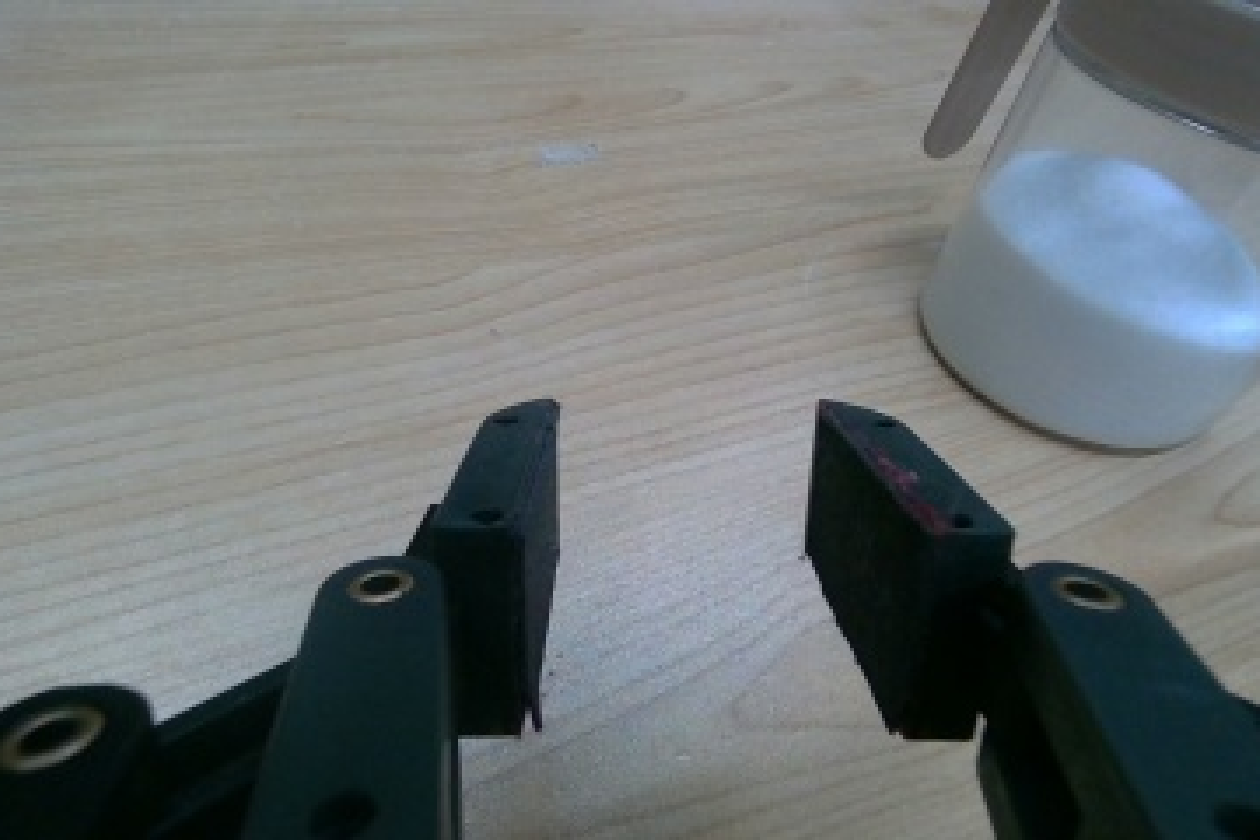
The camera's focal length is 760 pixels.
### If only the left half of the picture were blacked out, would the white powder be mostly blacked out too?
no

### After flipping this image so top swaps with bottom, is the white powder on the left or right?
right

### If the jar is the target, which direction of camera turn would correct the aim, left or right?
right

